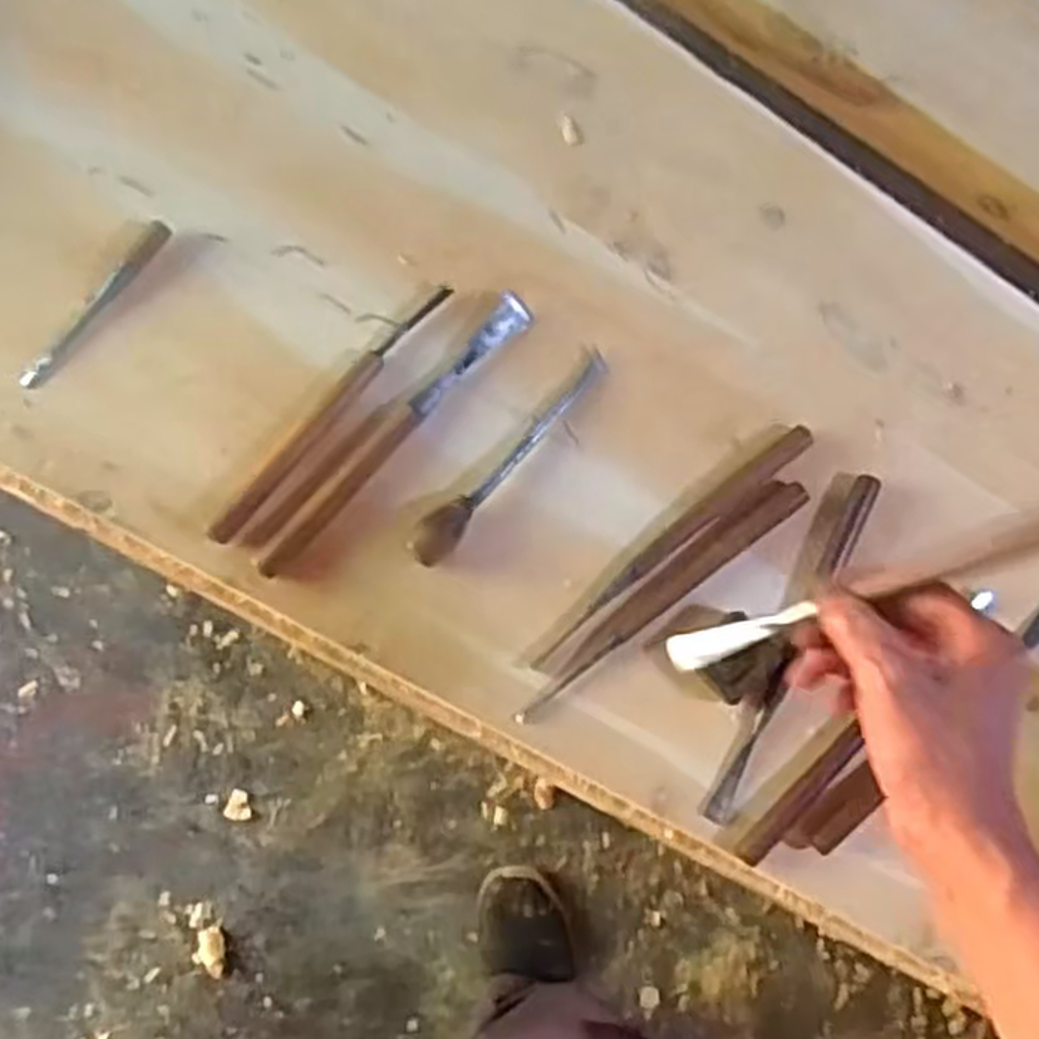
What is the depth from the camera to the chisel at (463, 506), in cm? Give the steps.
Opposite edges: (605, 363), (414, 557)
True size parallel to the image plane ~ 18.2 cm
Size in pixels = sqrt((605 - 414)**2 + (557 - 363)**2) = 272 px
Focal length ~ 1040 px
Distance = focal length * true size / size in pixels = 1040 * 18.2 / 272 = 69.6 cm
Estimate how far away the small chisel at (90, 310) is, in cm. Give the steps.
Opposite edges: (165, 223), (24, 390)
True size parallel to the image plane ~ 14.3 cm
Size in pixels = sqrt((165 - 24)**2 + (390 - 223)**2) = 219 px
Distance = focal length * true size / size in pixels = 1040 * 14.3 / 219 = 67.9 cm
